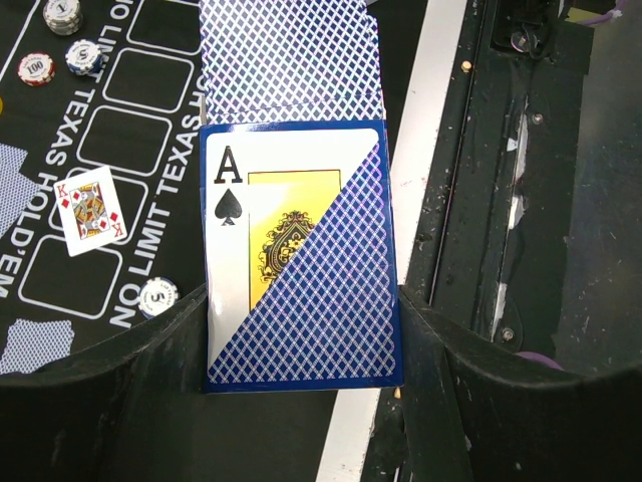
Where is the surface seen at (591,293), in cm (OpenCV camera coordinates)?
(26.9, 4.8, 39.0)

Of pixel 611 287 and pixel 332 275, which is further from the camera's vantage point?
pixel 611 287

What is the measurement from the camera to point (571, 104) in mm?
439

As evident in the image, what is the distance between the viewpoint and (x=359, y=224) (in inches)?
5.10

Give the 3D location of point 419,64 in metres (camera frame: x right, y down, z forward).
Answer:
(0.112, -0.211, 0.456)

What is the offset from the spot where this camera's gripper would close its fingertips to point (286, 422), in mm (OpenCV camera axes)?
(-28, 145, 215)

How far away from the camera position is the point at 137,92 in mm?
450

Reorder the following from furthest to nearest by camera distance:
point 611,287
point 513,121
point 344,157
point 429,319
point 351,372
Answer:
point 513,121, point 611,287, point 344,157, point 429,319, point 351,372

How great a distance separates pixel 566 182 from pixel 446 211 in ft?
0.435

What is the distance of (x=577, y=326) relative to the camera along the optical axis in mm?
383

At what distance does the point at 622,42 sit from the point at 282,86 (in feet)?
1.697

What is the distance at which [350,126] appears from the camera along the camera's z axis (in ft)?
0.449

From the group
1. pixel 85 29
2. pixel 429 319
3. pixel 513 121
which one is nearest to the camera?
pixel 429 319

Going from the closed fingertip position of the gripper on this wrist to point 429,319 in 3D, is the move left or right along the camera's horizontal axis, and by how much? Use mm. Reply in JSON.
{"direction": "right", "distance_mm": 35}

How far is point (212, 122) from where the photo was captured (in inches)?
5.39

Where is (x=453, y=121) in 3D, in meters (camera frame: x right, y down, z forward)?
(0.147, -0.141, 0.441)

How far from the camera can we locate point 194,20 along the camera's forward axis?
472mm

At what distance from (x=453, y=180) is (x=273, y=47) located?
0.323 metres

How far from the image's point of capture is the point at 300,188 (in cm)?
13.2

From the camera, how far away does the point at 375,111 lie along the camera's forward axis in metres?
0.139

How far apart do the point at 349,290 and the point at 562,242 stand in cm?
36.6

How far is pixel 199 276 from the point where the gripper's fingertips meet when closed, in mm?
278

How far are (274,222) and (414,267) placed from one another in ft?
0.977

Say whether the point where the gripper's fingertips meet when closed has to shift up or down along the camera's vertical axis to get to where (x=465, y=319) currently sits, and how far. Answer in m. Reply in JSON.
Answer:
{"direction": "down", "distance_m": 0.054}

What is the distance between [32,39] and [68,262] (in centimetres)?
28.6

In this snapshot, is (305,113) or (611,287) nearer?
(305,113)

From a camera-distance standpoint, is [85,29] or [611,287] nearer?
[611,287]
